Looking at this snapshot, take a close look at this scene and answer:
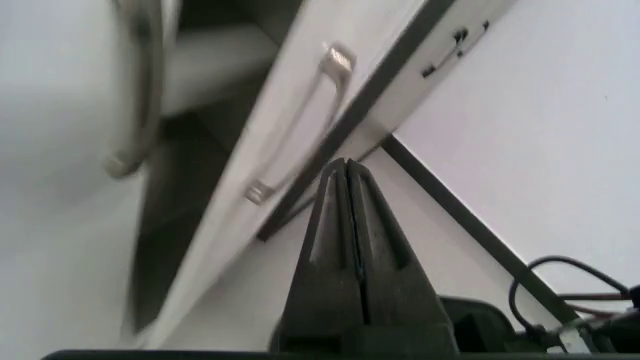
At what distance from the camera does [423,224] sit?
113.3cm

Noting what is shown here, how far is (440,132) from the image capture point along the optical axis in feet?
3.773

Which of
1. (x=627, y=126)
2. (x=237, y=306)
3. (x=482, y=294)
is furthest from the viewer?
(x=482, y=294)

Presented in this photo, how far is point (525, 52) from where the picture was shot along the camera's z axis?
92.7 cm

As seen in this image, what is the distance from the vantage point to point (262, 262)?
2.521ft

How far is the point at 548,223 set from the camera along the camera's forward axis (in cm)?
110.8

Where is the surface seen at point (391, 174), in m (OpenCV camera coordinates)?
(0.261, -0.033, 1.169)

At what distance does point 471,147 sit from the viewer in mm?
1122

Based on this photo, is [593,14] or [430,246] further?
[430,246]

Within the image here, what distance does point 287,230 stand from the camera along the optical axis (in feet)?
2.795

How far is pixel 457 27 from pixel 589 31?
55.3cm

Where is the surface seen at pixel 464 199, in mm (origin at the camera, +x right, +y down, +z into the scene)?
(549, 60, 1219)

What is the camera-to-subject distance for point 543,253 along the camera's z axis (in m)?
1.162

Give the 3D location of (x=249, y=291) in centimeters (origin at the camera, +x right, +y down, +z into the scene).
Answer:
(-15.5, 24.2, 72.7)

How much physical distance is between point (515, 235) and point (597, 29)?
2.256ft

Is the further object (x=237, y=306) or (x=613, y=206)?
(x=613, y=206)

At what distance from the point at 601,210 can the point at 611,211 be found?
24 mm

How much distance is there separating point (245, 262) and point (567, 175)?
39.88 inches

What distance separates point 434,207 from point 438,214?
0.030m

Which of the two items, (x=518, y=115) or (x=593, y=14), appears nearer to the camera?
(x=593, y=14)

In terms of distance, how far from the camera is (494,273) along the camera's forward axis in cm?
123.4

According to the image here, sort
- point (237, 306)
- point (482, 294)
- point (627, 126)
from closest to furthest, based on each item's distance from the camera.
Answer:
point (237, 306) < point (627, 126) < point (482, 294)

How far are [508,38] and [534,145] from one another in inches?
13.46
